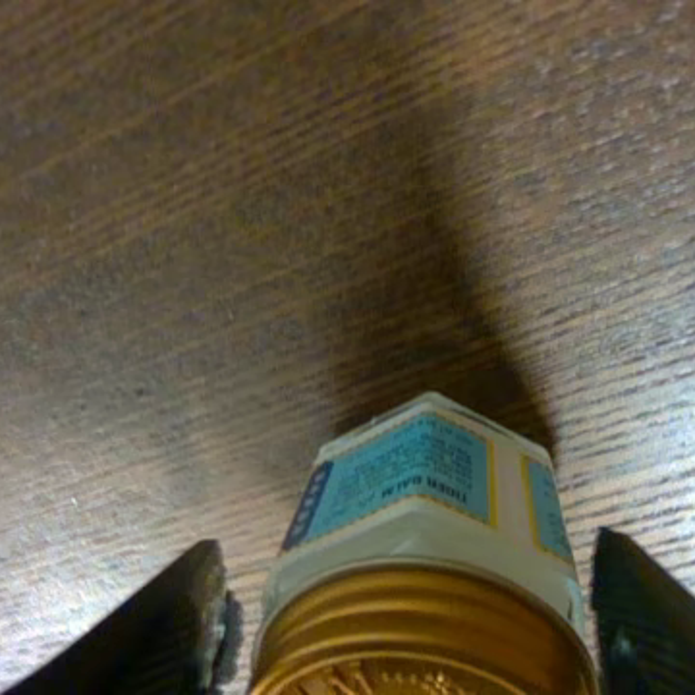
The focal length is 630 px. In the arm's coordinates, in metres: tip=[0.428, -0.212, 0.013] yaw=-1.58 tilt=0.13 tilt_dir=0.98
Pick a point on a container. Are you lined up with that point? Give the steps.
Container: at (425, 597)
Where the gripper would land: (396, 498)
Error right in the picture ≈ 0.007 m
Error up in the picture ≈ 0.015 m, ignoring height (the point only appears below the landing spot because of the viewpoint)
Picture right, in the arm's axes = (cos(yaw), sin(yaw)) = (cos(-1.58), sin(-1.58)) = (-0.009, -1.000)
Picture up, in the arm's axes = (-sin(yaw), cos(yaw)) = (1.000, -0.009)
Move = error right * picture right + error up * picture up = 0.007 * (-0.009, -1.000) + 0.015 * (1.000, -0.009) = (0.015, -0.007) m
New position = tip + move = (0.428, -0.212) + (0.015, -0.007) = (0.443, -0.219) m
Length of the move = sqrt(0.015^2 + (-0.007)^2) = 0.017 m
Lined up (within 0.02 m)? 0.017 < 0.02, so yes
